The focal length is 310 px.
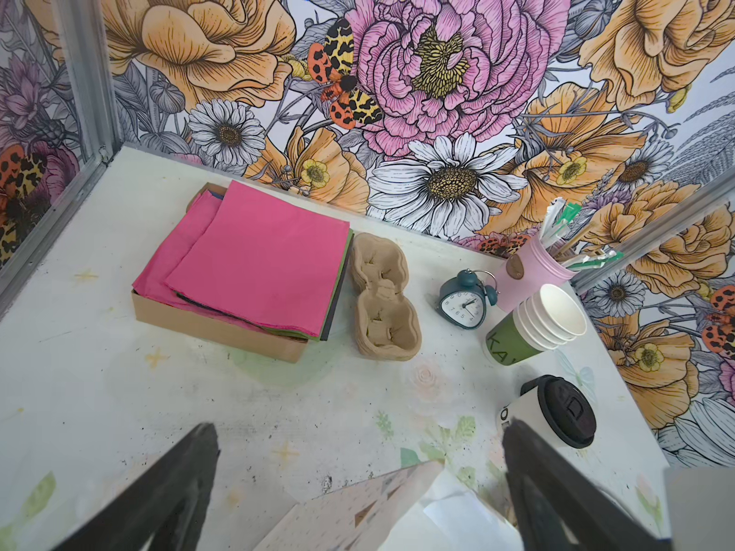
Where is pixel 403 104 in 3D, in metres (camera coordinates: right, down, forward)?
(0.061, -0.280, 0.531)

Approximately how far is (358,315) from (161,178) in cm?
39.2

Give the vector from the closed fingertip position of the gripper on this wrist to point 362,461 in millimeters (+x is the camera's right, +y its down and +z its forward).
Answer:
(-5, 173, 306)

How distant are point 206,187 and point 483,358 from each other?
0.556 m

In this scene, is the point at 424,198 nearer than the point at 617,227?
Yes

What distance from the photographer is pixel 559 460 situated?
0.078m

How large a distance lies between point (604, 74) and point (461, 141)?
0.244 metres

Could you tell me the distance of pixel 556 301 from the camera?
50.8 centimetres

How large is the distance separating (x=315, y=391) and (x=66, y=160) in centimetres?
50.0

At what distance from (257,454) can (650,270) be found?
987mm

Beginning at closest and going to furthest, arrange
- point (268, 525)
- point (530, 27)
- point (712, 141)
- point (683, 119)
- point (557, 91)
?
point (268, 525), point (530, 27), point (557, 91), point (683, 119), point (712, 141)

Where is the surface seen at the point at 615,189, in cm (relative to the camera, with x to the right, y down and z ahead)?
(56.5, -18.4, 70.8)

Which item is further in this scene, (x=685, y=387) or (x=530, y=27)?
(x=685, y=387)

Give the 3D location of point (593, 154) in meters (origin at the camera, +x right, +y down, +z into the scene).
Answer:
(0.463, -0.233, 0.634)

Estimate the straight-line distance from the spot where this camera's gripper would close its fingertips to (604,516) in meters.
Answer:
0.059

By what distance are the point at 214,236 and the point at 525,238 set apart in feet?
2.416

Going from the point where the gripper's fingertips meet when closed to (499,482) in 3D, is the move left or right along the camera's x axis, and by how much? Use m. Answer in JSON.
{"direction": "right", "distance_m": 0.197}

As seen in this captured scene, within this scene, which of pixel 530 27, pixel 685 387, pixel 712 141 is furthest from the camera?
pixel 685 387

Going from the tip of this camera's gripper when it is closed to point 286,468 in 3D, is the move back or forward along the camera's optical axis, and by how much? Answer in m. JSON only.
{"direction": "forward", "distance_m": 0.267}

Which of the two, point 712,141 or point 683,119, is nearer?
point 683,119

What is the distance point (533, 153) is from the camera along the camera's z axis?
62.1 centimetres

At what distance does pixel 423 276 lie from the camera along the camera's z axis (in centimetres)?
64.9

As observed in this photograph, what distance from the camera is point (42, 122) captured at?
39.3 centimetres

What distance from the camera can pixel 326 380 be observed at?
0.440 m

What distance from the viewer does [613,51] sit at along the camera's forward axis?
49.4 centimetres

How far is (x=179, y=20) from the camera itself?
42.1cm

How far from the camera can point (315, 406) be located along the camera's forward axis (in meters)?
0.414
